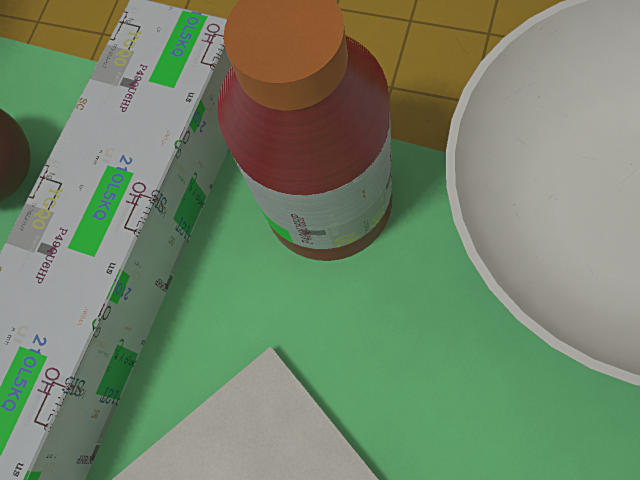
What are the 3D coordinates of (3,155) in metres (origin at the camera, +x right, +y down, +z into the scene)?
(-0.121, -0.032, 0.259)

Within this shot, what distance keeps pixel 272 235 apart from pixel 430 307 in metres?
0.07

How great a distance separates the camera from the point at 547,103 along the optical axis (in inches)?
10.23

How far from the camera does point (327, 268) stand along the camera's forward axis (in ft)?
0.86

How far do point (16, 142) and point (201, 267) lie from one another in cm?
8.7

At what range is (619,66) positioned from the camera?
0.848 ft

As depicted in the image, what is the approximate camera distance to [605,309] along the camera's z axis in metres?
0.24

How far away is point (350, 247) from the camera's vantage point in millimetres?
252

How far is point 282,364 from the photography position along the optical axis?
9.65 inches

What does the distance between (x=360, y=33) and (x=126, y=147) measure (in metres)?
0.12

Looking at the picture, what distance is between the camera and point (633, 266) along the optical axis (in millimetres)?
245

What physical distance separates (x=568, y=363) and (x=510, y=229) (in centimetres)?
5.1

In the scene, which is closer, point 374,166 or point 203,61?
point 374,166

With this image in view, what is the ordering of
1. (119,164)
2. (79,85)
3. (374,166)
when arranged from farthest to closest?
(79,85)
(119,164)
(374,166)

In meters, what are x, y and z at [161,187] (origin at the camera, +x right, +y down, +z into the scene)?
(-0.055, -0.018, 0.235)

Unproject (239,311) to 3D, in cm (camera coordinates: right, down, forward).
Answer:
(-3.1, 2.7, 26.0)

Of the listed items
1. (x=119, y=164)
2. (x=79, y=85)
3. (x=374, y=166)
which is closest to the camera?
(x=374, y=166)

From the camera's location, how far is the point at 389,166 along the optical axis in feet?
0.75

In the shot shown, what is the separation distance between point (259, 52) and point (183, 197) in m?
0.10

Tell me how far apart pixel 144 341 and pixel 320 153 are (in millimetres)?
117

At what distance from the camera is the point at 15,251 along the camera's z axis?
0.759 ft

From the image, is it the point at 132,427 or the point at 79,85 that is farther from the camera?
the point at 79,85
